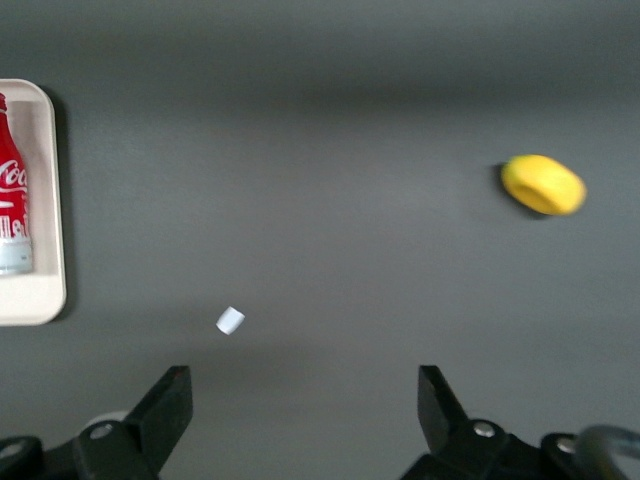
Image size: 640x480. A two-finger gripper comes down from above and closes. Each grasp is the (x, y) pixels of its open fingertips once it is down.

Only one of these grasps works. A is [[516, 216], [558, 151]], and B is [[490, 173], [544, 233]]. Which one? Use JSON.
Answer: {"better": "A", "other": "slips"}

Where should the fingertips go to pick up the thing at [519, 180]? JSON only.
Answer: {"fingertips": [[511, 154], [563, 215]]}

